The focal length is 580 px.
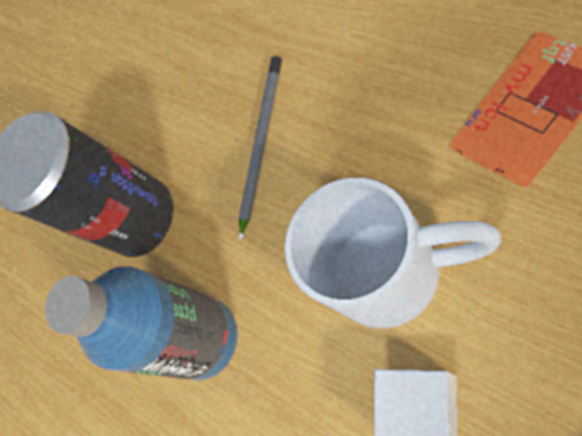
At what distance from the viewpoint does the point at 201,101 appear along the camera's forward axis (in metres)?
0.465

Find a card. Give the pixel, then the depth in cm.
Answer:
[533, 108], 36.1 cm

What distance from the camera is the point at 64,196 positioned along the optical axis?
1.123 ft

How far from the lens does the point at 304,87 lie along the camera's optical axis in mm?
430

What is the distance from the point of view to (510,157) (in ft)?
1.171

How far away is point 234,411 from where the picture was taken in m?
0.371

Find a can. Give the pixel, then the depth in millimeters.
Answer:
(78,185), 347 millimeters

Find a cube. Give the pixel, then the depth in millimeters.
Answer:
[415,408], 295 millimeters

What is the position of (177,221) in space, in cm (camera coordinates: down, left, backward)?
(0.4, 8.7, -43.7)

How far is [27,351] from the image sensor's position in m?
0.456

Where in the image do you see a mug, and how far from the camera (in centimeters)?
[370,247], 36.8 centimeters

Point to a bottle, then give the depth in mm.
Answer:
(144, 324), 301 mm

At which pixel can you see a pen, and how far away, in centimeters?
[260,144], 42.0 centimeters

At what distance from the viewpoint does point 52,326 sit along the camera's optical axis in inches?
11.12

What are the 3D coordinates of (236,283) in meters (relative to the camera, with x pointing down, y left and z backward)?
(0.047, 0.039, -0.401)

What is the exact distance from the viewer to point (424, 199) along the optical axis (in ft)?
1.211
